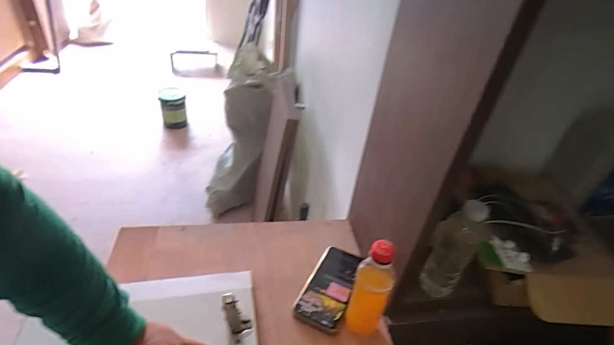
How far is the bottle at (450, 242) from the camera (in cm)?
55.8
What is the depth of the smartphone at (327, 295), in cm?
62.7
